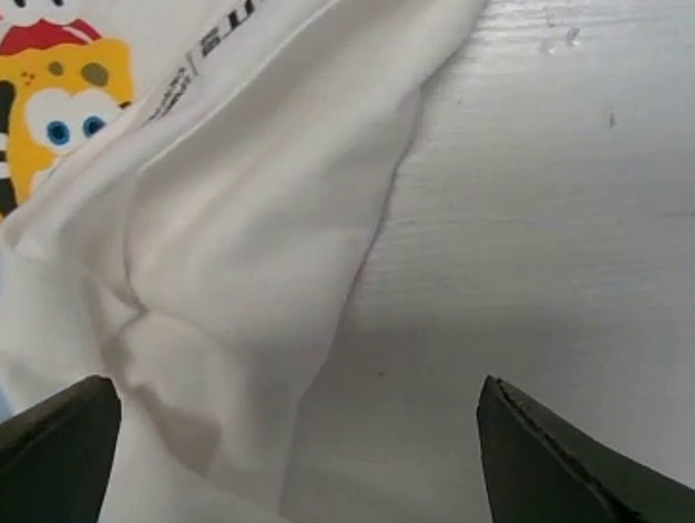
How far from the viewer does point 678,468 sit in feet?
0.680

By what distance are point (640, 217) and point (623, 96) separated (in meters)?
0.031

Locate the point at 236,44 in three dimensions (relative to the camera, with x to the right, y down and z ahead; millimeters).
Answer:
(-28, -54, 189)

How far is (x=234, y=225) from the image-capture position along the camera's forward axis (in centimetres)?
20.5

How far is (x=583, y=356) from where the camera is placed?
204mm

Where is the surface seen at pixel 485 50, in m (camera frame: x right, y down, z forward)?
(0.034, -0.052, 0.189)

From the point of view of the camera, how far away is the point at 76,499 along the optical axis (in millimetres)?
121

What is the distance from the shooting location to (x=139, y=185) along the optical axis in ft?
0.655

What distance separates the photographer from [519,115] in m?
0.192

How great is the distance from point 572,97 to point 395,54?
0.149 feet

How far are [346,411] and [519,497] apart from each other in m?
0.103

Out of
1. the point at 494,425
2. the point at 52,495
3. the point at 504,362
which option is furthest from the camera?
the point at 504,362

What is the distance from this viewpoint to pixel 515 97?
0.625 ft

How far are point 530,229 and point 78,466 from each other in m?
0.128

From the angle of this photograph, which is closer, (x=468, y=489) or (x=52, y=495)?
(x=52, y=495)

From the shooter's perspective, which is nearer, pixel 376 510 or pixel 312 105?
pixel 312 105

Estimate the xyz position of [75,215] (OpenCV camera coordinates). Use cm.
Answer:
(-6.9, -1.1, 18.7)

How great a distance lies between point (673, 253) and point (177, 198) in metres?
0.132

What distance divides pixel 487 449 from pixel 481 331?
0.066 meters

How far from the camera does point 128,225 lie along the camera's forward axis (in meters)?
0.205

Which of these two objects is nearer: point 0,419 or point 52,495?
point 52,495

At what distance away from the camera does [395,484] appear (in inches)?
8.64

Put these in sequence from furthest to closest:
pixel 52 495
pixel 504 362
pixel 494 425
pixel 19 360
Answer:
pixel 504 362, pixel 19 360, pixel 494 425, pixel 52 495
